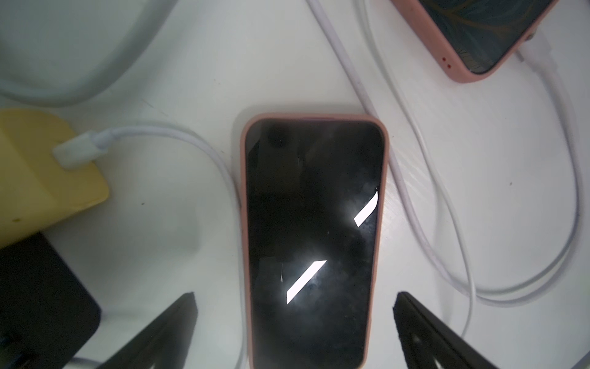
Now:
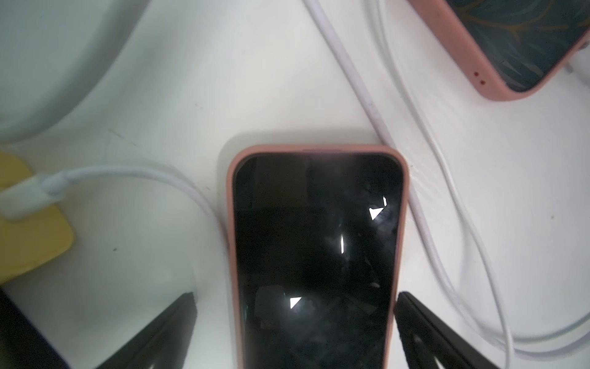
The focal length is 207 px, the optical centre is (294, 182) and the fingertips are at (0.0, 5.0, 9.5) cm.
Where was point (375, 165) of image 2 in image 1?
[361, 132]
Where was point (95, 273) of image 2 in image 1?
[125, 224]
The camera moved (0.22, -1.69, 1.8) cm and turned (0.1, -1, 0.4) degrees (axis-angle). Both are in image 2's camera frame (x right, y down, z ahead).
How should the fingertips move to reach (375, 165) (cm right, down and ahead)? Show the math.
Match in image 1: (361, 132)
Lens distortion: small
Without the rotation = (361, 132) rotated by (-0.1, 1, -0.4) degrees = (365, 132)
Disparity in y = 132 − 165 = -33 px
Pixels from centre = 132 − 182 = -50 px
Depth = (focal length × move down − pixels from centre × move ahead) / disparity = (207 × (-1.69) − (-50) × 1.8) / (-33) = (-349.83 − (-90)) / (-33) = -259.83 / (-33) = 7.9 cm
Right of the camera = (x − centre x) × depth / focal length = (375 − 294) × 7.9 / 207 = 3.1 cm
Down from the camera = (y − centre y) × depth / focal length = (165 − 182) × 7.9 / 207 = -0.6 cm
From the fingertips = (right, down, depth) − fingertips = (3.1, -0.6, 7.9) − (0.0, 5.0, 9.5) = (3.1, -5.6, -1.6) cm
Between the fingers? no
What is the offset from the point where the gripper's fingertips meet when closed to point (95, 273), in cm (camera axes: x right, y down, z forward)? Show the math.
Match in image 1: (125, 224)
Lens distortion: small
Without the rotation = (125, 224) rotated by (-0.1, 1, -0.4) degrees = (131, 225)
Disparity in y = 225 − 273 = -48 px
Pixels from centre = 225 − 182 = 43 px
Depth = (focal length × move down − pixels from centre × move ahead) / disparity = (207 × (-1.69) − 43 × 1.8) / (-48) = (-349.83 − 77.4) / (-48) = -427.23 / (-48) = 8.9 cm
Right of the camera ≈ -8.6 cm
Down from the camera ≈ 3.7 cm
From the fingertips = (right, down, depth) − fingertips = (-8.6, 3.7, 8.9) − (0.0, 5.0, 9.5) = (-8.6, -1.3, -0.6) cm
Between the fingers? no
